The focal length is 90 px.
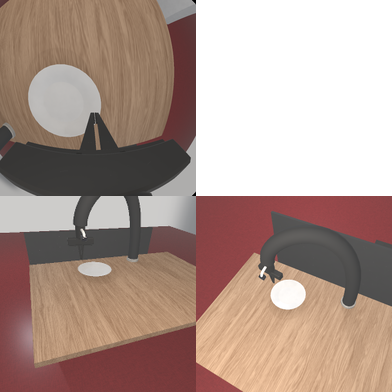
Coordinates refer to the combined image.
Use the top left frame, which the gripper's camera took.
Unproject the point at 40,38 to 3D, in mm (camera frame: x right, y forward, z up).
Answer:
(-166, 180, 177)

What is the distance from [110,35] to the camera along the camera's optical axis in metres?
0.199

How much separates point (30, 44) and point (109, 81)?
27.3 cm

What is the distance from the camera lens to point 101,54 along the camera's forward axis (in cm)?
21.4

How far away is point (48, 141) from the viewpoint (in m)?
0.290

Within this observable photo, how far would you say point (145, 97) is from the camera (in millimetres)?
260

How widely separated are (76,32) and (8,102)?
0.368 meters

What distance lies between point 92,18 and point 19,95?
34.7 centimetres

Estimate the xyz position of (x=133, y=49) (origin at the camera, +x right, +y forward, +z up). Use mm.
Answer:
(105, 214, 137)

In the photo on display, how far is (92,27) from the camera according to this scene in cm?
18.8

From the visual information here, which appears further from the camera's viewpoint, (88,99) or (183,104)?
(183,104)

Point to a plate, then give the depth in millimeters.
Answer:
(63, 99), 238 millimeters

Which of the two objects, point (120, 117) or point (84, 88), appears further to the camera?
point (120, 117)

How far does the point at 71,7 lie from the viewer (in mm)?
157

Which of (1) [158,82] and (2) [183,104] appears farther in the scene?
(2) [183,104]

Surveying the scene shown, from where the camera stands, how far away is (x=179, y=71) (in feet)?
3.461

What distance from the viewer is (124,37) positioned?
202 millimetres

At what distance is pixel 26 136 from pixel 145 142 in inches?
72.90
